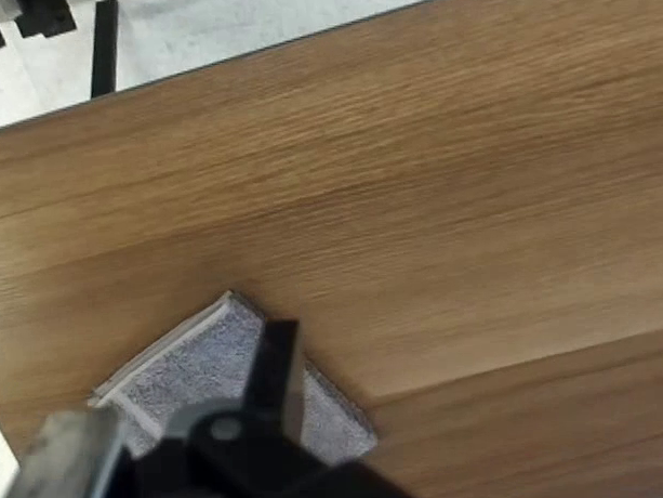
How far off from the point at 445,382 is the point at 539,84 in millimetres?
236

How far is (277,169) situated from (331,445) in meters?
0.22

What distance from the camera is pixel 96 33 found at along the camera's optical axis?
1.15 meters

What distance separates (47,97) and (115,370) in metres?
0.77

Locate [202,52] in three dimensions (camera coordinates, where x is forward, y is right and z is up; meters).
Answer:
(1.233, -0.194, 0.299)

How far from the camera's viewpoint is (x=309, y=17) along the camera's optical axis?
3.940ft

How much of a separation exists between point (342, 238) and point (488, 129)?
129mm

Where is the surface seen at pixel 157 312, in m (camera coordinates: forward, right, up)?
(0.610, -0.130, -0.048)

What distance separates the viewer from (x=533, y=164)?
0.54 metres

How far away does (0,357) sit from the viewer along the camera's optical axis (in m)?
0.64

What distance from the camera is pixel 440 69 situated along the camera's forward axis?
0.52 meters

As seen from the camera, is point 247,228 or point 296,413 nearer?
point 296,413

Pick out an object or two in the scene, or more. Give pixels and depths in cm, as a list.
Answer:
- towel (197, 366): 60.9 cm

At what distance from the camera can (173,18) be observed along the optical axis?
3.989 ft

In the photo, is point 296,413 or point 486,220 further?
point 486,220

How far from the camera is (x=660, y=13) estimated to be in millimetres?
495

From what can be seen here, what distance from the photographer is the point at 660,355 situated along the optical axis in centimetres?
58.7

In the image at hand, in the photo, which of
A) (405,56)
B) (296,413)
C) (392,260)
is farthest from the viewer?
(392,260)
